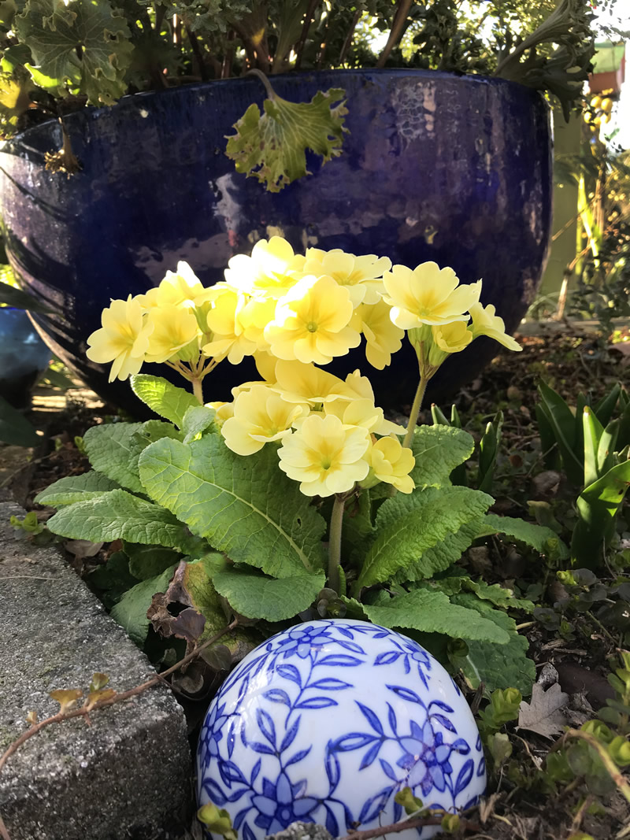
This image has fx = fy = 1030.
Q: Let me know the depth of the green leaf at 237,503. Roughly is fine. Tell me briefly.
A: Close to 37 cm.
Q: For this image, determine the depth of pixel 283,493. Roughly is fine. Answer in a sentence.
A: It's 37 cm away.
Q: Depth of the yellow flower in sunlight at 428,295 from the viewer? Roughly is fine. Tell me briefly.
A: Approximately 35 cm.
